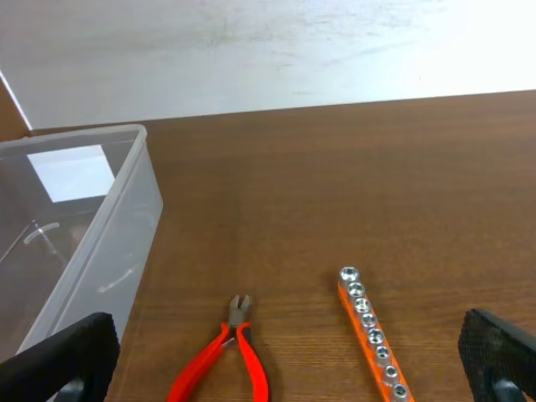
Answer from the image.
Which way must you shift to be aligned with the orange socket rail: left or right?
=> Confirmed: right.
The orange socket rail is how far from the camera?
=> Depth: 259mm.
